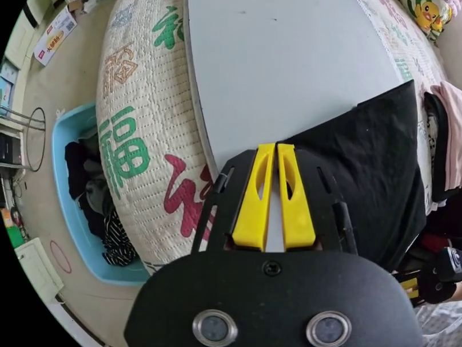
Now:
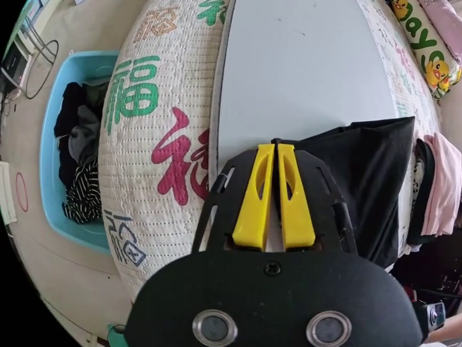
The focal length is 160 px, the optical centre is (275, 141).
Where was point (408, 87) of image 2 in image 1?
[403, 39]
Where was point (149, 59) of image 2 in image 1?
[124, 113]
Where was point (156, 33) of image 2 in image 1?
[120, 80]
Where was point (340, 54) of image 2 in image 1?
[322, 27]
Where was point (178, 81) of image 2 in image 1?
[160, 124]
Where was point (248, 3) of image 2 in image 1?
[203, 7]
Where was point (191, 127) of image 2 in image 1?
[190, 168]
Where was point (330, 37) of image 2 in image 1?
[306, 12]
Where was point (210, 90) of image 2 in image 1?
[194, 123]
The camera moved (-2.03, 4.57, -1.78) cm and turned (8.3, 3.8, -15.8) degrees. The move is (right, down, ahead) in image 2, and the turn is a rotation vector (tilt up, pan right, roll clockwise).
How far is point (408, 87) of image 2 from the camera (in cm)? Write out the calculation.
Match in image 1: (403, 39)
Lens distortion: too large to triangulate
Depth ≈ 56.6 cm
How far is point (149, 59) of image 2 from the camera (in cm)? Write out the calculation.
Match in image 1: (124, 113)
Lens distortion: too large to triangulate
Depth ≈ 17.4 cm
